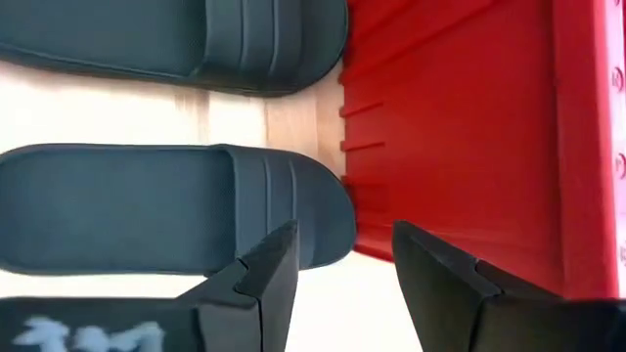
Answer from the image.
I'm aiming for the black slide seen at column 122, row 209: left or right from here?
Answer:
Left.
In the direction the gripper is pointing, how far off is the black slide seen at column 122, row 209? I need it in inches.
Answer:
~3.5 in.
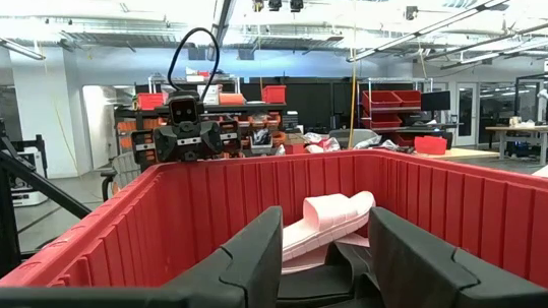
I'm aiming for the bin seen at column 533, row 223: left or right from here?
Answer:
Right.
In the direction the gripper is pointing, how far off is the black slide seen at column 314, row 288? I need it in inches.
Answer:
~10.7 in.
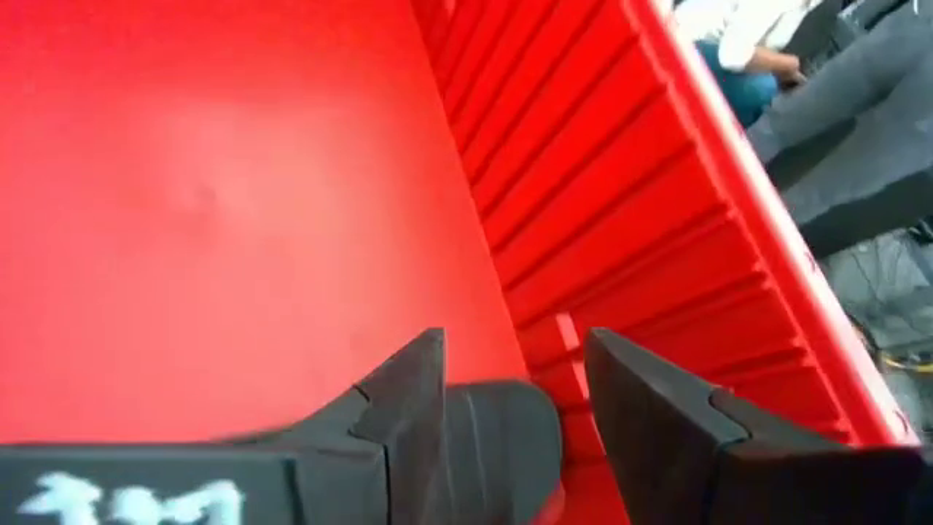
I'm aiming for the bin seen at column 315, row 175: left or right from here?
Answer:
Left.
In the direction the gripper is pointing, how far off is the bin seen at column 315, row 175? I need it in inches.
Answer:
~9.8 in.
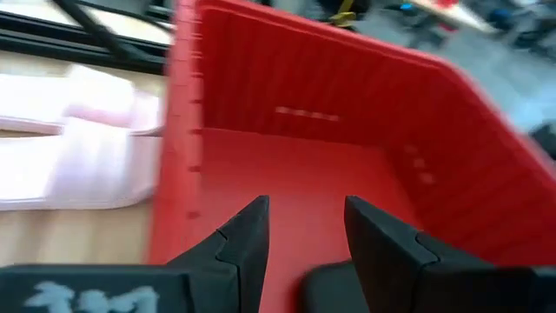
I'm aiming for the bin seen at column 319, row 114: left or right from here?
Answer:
Right.
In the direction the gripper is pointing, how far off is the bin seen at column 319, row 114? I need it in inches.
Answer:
~14.5 in.
